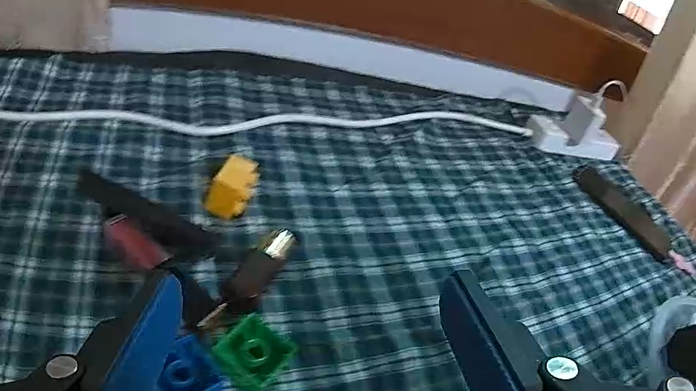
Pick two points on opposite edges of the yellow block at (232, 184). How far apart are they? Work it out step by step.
True size ≈ 4.7 cm
Edge pixels: (216, 218), (247, 157)
Apparent size = √((247 − 216)² + (218 − 157)²) = 68 px
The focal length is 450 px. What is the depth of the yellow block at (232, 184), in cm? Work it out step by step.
Depth = focal length × true size / apparent size = 450 × 4.7 / 68 = 31.1 cm
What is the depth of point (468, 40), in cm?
55.3
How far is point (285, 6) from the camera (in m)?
0.48
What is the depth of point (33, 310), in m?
0.20
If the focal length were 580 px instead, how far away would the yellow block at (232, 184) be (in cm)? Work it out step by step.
Depth = focal length × true size / apparent size = 580 × 4.7 / 68 = 40.1 cm
